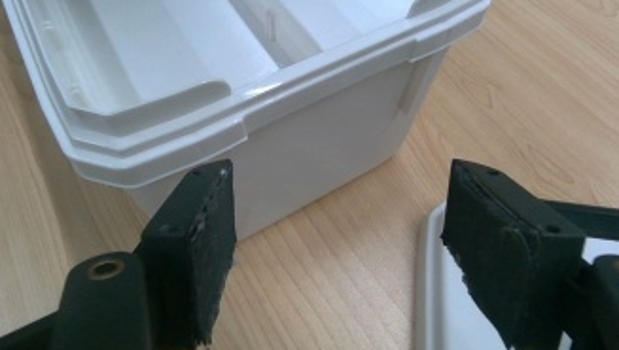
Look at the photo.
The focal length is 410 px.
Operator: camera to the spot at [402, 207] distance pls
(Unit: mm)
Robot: 260 millimeters
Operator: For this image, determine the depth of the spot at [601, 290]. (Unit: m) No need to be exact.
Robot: 0.06 meters
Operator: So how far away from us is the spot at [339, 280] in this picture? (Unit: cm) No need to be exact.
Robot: 24 centimeters
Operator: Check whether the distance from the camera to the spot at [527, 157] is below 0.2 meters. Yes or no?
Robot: No
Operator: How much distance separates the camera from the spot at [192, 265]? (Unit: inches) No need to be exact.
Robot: 3 inches
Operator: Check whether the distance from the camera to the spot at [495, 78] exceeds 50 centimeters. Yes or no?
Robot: No
